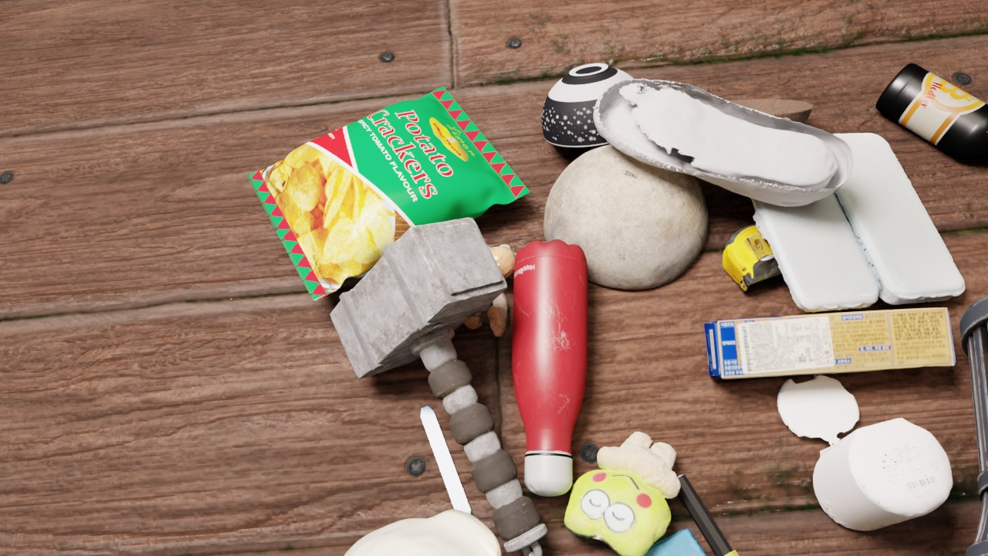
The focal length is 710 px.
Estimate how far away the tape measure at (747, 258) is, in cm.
72.8
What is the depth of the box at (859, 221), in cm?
72.4
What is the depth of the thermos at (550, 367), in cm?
67.5
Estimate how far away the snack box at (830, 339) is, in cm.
66.2
